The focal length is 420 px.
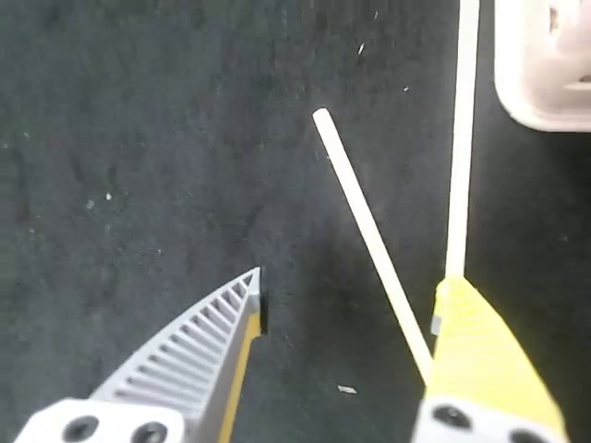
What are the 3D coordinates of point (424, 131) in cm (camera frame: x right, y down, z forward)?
(4.7, -2.9, 14.4)

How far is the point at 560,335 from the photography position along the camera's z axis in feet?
0.47

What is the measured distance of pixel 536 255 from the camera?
5.60 inches

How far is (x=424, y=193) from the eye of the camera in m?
0.14

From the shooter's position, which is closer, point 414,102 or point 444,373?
point 444,373

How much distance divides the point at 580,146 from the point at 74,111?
17.6 cm

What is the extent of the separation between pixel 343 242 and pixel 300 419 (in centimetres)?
6.5

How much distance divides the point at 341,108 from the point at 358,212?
0.04m

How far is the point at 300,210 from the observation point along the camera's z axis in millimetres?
148

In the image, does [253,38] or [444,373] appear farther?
[253,38]

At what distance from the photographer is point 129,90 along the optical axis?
5.97 inches

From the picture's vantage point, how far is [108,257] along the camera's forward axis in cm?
15.4

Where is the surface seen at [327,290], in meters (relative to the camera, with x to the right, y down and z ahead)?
(0.015, 0.026, 0.148)

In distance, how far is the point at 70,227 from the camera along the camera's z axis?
155mm

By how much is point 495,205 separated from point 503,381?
75mm

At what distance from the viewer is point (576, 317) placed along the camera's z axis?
0.14 meters

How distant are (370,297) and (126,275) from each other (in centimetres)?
8.8

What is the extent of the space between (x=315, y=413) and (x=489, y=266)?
80 mm

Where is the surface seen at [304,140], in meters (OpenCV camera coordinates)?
(0.007, -0.027, 0.147)

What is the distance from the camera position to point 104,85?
0.500 feet
